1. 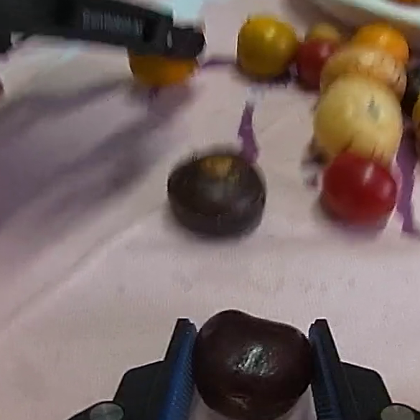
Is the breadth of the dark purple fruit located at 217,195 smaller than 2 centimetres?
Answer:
no
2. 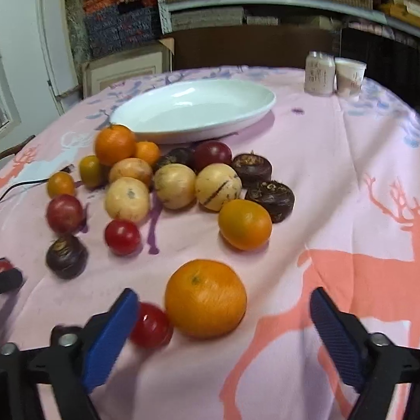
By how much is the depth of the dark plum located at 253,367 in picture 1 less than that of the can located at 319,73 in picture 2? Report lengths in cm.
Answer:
28.6 centimetres
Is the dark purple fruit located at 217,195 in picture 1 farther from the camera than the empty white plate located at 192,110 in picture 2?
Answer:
no
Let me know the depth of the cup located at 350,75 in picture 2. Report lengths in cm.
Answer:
37.6 centimetres
